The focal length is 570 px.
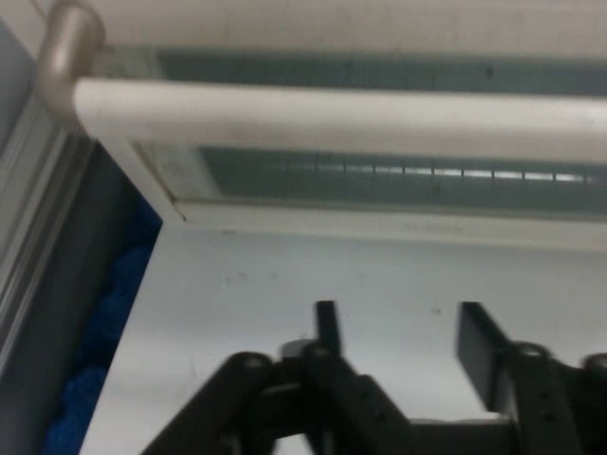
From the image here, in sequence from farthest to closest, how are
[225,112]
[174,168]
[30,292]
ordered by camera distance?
[30,292] → [174,168] → [225,112]

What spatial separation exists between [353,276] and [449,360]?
103 millimetres

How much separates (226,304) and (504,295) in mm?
232

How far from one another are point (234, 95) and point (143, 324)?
1.077 ft

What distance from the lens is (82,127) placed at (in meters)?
0.23

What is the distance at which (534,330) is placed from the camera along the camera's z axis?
1.511 ft

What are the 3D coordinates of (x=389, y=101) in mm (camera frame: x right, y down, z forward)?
(32, -47, 214)

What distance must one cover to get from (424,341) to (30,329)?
0.43m

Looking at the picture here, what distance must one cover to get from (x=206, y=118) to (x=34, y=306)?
1.655ft

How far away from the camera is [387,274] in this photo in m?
0.49

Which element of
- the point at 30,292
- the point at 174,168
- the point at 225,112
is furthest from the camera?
the point at 30,292

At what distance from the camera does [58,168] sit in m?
0.64

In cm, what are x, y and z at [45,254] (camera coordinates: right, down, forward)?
(-28.1, 3.0, 62.8)

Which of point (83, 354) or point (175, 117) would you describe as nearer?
point (175, 117)

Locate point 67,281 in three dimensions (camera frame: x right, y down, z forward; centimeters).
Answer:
(-28.0, 6.5, 68.6)

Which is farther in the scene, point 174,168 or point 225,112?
point 174,168

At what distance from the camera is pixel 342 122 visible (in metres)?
0.21

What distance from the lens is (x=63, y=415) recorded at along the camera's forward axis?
2.261 ft

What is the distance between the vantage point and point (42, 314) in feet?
2.13

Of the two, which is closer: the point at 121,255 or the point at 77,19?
the point at 77,19

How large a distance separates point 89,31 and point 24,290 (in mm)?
439

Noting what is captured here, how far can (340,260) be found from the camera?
499mm

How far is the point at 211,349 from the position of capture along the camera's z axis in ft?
1.57
